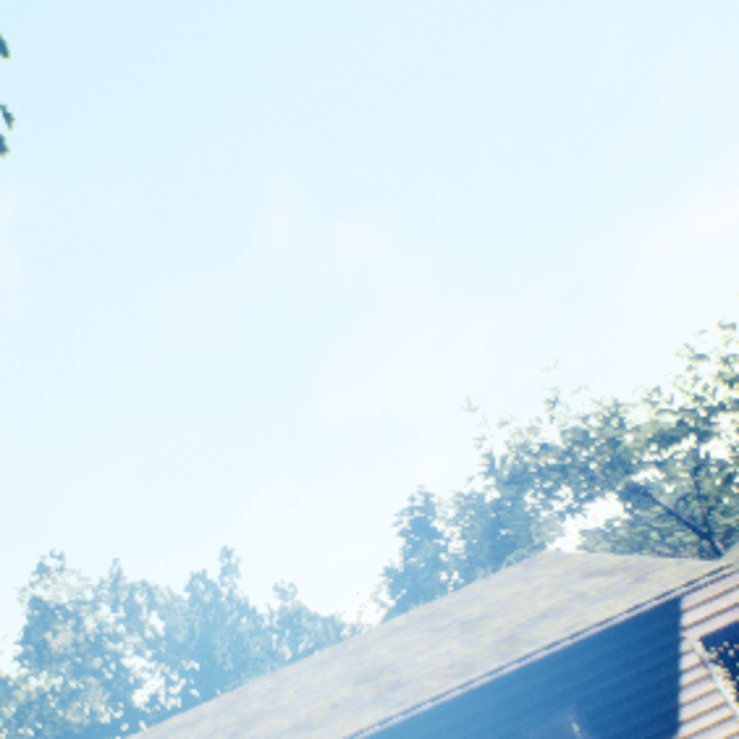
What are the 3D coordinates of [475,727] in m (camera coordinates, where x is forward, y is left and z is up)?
(12.96, -1.70, -5.79)

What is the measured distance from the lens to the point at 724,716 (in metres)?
13.3

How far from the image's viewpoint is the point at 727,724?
43.4 ft

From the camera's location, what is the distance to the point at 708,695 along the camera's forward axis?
13.4 meters

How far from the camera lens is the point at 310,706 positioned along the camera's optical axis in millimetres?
13920

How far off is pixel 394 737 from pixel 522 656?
8.24ft

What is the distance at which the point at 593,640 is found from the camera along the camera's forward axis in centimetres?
1375

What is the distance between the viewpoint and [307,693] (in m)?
14.9

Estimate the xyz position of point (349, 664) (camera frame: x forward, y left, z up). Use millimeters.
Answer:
(15959, 394, -5910)

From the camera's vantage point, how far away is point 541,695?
13266mm

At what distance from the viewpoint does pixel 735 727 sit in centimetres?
1322

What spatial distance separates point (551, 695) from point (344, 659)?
15.8 feet

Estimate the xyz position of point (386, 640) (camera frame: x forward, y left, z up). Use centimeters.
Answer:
(1681, -34, -568)

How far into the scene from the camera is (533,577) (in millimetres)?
17379
